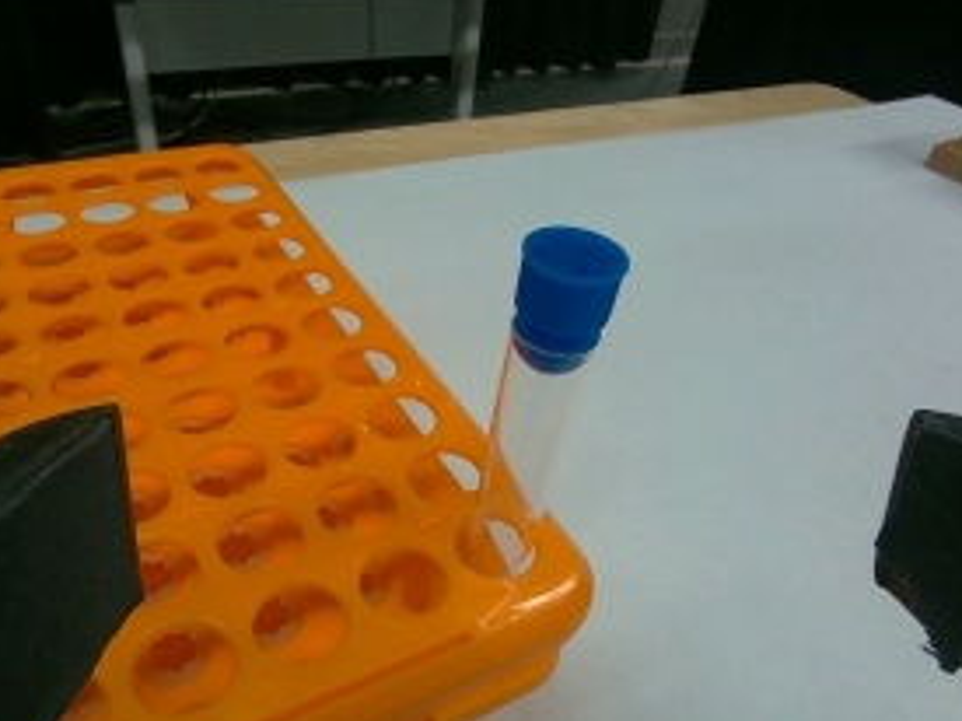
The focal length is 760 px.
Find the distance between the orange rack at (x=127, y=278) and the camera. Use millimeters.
239 millimeters or so.

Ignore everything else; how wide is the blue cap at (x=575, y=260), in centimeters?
Looks like 1.4 centimeters.

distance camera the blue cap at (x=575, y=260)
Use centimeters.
That's 11.7 centimeters.

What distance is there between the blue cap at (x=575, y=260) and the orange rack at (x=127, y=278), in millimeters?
Estimated: 171 millimeters.

